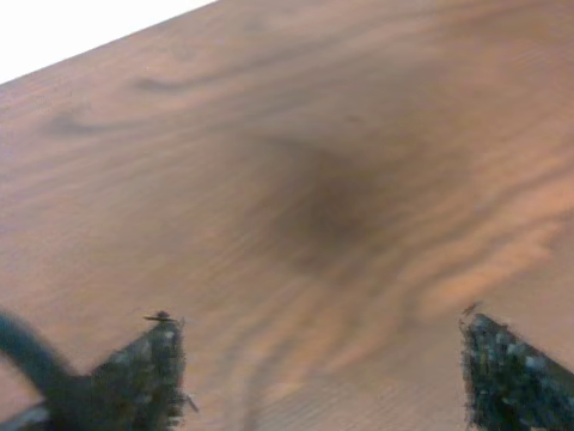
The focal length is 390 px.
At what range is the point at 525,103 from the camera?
0.29 m

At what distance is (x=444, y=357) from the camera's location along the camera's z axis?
23.2cm

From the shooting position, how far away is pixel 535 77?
305 millimetres

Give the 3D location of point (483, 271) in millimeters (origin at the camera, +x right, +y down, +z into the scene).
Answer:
(131, 37, 249)

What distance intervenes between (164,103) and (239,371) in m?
0.23

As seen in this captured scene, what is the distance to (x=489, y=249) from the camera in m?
0.25

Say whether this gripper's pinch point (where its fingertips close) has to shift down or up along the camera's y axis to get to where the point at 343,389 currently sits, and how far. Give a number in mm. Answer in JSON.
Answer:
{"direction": "down", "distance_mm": 71}

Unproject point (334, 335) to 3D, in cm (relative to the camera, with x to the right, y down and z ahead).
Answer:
(3.0, 7.7, 24.6)

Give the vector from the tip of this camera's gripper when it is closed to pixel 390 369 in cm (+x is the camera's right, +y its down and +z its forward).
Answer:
(5.6, 6.0, 13.9)

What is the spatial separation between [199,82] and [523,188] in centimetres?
27.7

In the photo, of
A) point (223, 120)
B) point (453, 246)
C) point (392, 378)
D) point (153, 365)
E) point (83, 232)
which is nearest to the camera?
point (153, 365)

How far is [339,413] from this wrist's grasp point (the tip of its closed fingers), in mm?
159

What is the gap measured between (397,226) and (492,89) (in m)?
0.15

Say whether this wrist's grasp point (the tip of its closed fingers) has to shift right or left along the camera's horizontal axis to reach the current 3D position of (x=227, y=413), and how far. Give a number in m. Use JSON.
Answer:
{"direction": "left", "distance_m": 0.043}

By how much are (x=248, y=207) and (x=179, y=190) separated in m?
0.06

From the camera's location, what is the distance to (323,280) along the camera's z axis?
0.855 feet

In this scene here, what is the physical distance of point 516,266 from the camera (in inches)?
9.72

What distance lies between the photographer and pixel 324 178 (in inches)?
11.47

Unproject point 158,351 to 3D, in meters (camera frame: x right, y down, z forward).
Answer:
(-0.030, 0.032, 0.093)

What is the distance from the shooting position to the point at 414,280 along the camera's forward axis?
252mm

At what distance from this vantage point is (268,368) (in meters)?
0.24

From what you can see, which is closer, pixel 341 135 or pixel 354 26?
pixel 341 135

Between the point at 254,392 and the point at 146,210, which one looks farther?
the point at 146,210

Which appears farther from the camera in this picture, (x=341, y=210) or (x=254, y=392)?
(x=341, y=210)

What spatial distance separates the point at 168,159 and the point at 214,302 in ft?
0.40

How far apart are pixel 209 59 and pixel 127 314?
0.746 ft

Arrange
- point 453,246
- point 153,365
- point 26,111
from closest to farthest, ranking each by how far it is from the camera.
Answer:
point 153,365, point 453,246, point 26,111
